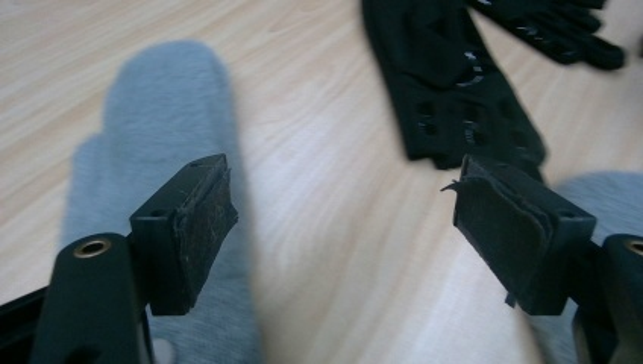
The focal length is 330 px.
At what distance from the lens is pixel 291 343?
0.165 m

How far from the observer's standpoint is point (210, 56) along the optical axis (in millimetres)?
210

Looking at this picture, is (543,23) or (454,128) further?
(543,23)

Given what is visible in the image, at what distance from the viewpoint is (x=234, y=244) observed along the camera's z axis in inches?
6.67

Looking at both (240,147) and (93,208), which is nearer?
(93,208)

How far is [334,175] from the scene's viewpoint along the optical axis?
211mm

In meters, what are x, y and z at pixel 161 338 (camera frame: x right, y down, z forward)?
(-0.067, 0.065, 0.136)

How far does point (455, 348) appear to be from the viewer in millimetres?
168

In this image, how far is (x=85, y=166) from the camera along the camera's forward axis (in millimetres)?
199

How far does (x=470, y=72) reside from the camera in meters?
0.239

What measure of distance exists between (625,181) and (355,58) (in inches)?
8.11

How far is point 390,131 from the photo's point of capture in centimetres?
22.9

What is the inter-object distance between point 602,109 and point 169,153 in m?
0.310

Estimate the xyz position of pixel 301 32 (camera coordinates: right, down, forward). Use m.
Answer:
(-0.017, -0.124, 0.271)

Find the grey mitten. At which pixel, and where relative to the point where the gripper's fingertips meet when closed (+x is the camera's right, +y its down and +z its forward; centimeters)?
(166, 137), offset (-9.4, -2.6, 6.5)

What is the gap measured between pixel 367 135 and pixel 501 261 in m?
0.151

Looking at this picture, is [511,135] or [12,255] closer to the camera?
[12,255]

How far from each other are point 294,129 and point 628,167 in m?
0.233
